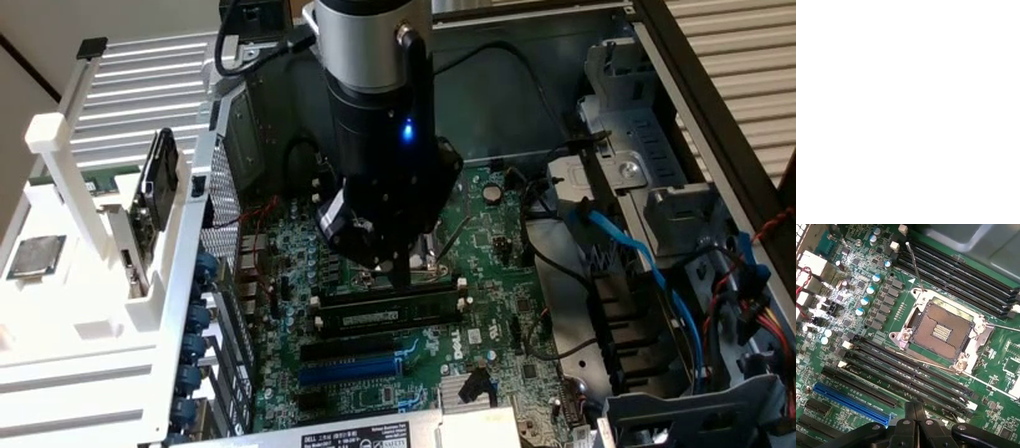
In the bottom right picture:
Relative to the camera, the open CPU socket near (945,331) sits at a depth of 8.5 inches.
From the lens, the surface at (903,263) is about 8.2 inches away.
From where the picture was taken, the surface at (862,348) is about 8.1 inches away.
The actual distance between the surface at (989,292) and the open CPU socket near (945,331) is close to 2.6 inches.
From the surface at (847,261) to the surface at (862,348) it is 4.0 inches.
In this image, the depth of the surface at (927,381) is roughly 8.3 inches.
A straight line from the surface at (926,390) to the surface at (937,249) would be 6.3 inches long.
